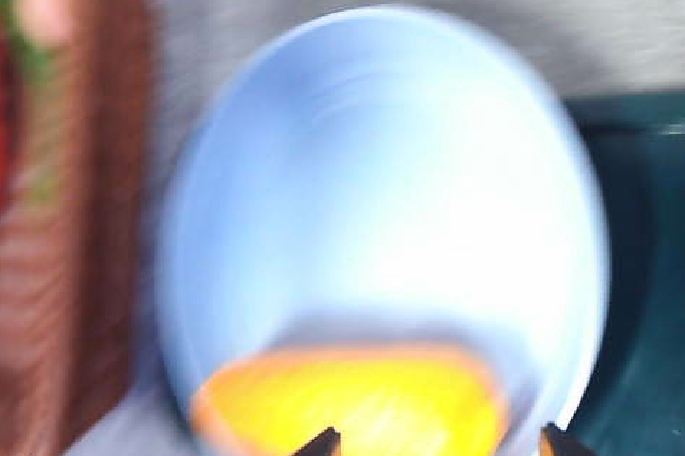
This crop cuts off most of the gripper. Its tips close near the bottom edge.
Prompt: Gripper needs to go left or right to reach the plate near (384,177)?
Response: left

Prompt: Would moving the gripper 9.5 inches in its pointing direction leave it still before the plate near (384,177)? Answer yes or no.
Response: no

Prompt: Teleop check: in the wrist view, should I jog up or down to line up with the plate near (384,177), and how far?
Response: 0.8 inches up

